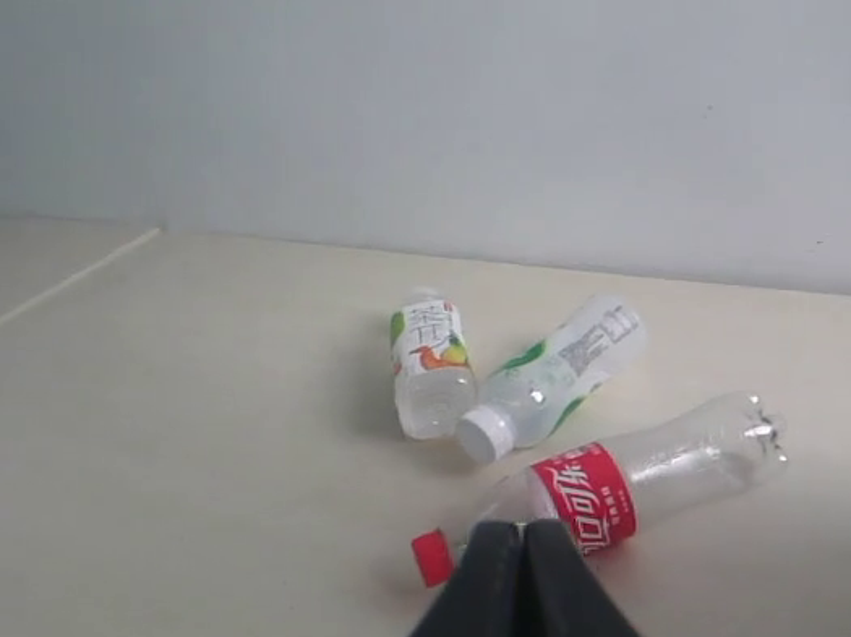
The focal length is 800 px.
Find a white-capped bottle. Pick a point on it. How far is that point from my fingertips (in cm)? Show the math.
Where the fingertips would meet: at (526, 584), depth ~ 12.0 cm
White-capped bottle: at (433, 384), depth ~ 58.9 cm
Forward = object depth - fingertip depth = 58.9 - 12.0 = 46.9 cm
Right of the fingertips ~ -6.3 cm
Down from the fingertips ~ -1.5 cm
Straight-line distance = sqrt(forward**2 + right**2 + down**2) = sqrt(46.9**2 + (-6.3)**2 + (-1.5)**2) = 47.3 cm
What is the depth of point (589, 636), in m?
0.084
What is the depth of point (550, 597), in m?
0.092
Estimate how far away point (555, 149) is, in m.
0.748
